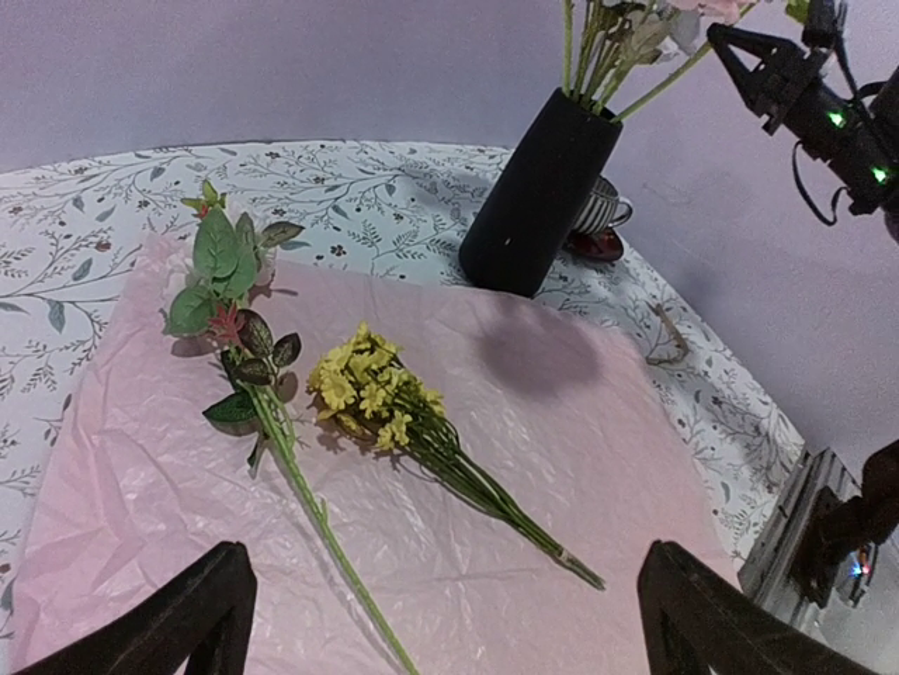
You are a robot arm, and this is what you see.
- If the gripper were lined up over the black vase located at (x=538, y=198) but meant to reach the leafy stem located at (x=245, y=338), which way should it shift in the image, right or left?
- left
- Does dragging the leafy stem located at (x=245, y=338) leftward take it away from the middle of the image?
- yes
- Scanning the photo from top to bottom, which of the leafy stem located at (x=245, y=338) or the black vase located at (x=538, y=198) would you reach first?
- the black vase
